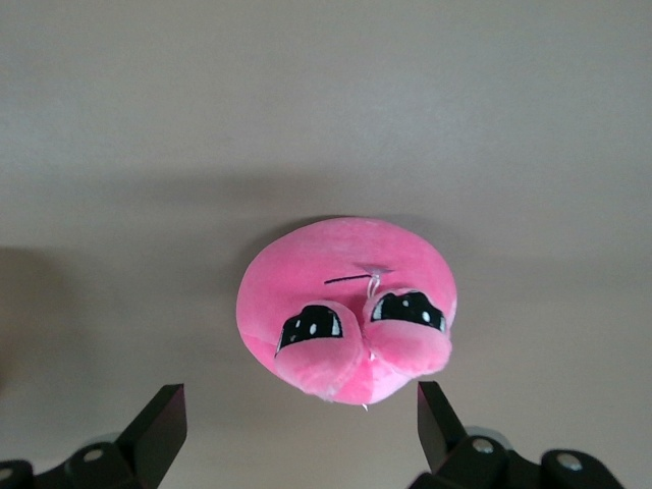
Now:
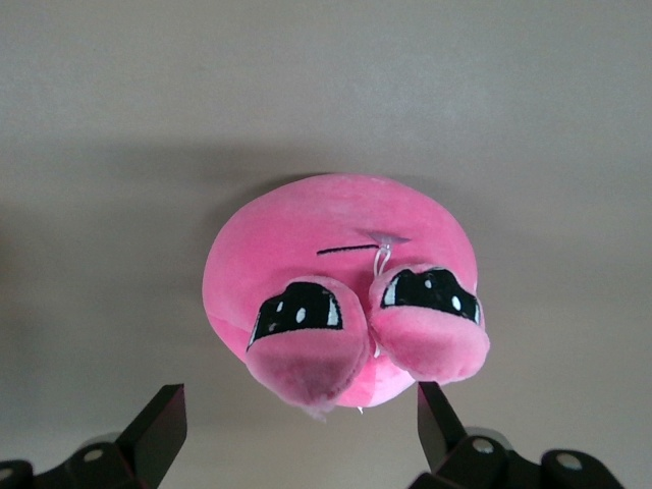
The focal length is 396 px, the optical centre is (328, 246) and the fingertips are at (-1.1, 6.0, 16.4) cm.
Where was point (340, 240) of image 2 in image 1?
[342, 272]
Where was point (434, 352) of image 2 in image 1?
[408, 352]
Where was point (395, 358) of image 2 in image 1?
[382, 358]
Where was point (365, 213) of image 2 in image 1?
[360, 250]
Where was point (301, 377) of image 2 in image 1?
[314, 373]
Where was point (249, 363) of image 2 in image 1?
[276, 366]
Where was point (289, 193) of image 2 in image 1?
[302, 235]
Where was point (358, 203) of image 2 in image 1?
[355, 242]
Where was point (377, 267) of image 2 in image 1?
[369, 292]
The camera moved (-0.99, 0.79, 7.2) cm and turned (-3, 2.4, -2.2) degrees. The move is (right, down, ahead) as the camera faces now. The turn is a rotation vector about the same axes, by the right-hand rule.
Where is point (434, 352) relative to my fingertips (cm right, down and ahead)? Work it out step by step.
Match in image 1: (408, 352)
Lens distortion: small
With the camera's turn undone = (408, 352) rotated by (3, -2.4, 2.2) degrees = (386, 332)
Shift in x = 386 - 434 = -48 px
Pixels from centre = 386 - 328 = 58 px
Depth = (focal length * move right - pixels from centre * move ahead) / shift = (396 * (-0.99) - 58 * 7.2) / (-48) = (-392.04 - 417.6) / (-48) = -809.64 / (-48) = 16.9 cm
Right of the camera = (x - centre x) * depth / focal length = (434 - 328) * 16.9 / 396 = 4.5 cm
Down from the camera = (y - centre y) * depth / focal length = (352 - 246) * 16.9 / 396 = 4.5 cm
Offset = (right, down, depth) - fingertips = (4.5, 4.5, 16.9) - (-1.1, 6.0, 16.4) = (5.6, -1.5, 0.5) cm
Would the fingertips close on that exact spot? no
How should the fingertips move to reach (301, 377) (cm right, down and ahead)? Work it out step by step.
Match in image 1: (314, 373)
Lens distortion: small
With the camera's turn undone = (314, 373) rotated by (3, -2.4, 2.2) degrees = (293, 350)
Shift in y = 350 - 377 = -27 px
Pixels from centre = 350 - 246 = 104 px
Depth = (focal length * move down - pixels from centre * move ahead) / shift = (396 * 0.79 - 104 * 7.2) / (-27) = (312.84 - 748.8) / (-27) = -435.96 / (-27) = 16.1 cm
Right of the camera = (x - centre x) * depth / focal length = (301 - 328) * 16.1 / 396 = -1.1 cm
Down from the camera = (y - centre y) * depth / focal length = (377 - 246) * 16.1 / 396 = 5.3 cm
Offset = (right, down, depth) - fingertips = (-1.1, 5.3, 16.1) - (-1.1, 6.0, 16.4) = (0.0, -0.7, -0.3) cm
Would the fingertips close on that exact spot? yes
